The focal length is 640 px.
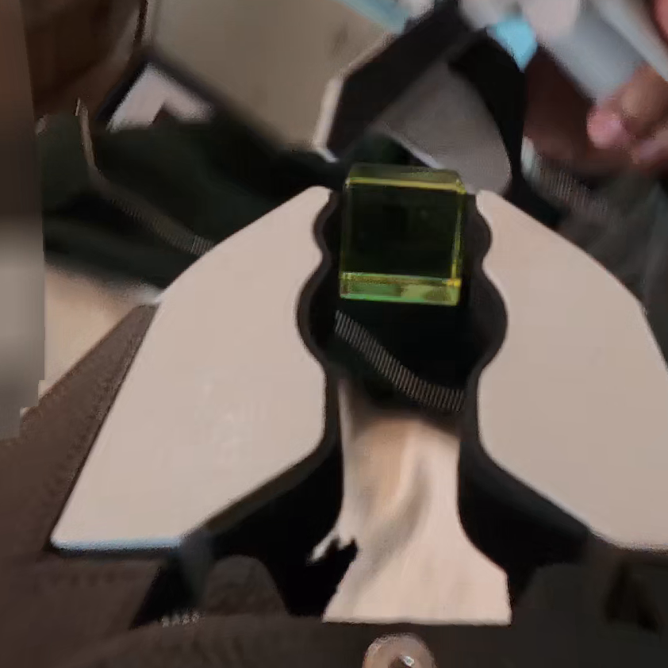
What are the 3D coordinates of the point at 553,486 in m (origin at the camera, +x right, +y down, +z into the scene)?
(0.024, 0.016, 0.071)

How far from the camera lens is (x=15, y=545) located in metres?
0.071

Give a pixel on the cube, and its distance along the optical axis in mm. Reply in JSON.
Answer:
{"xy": [403, 235], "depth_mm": 128}

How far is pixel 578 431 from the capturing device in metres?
0.076

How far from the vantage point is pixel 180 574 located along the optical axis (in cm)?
7.0

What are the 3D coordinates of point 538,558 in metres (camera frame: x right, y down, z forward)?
(0.023, 0.024, 0.073)

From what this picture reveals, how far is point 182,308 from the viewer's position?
0.098m

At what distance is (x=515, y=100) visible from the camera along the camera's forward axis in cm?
19.9

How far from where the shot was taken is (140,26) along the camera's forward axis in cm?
484.8

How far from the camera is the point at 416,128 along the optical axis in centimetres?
18.5

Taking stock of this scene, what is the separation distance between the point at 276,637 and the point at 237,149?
435 millimetres

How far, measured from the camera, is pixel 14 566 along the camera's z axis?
6.9 cm
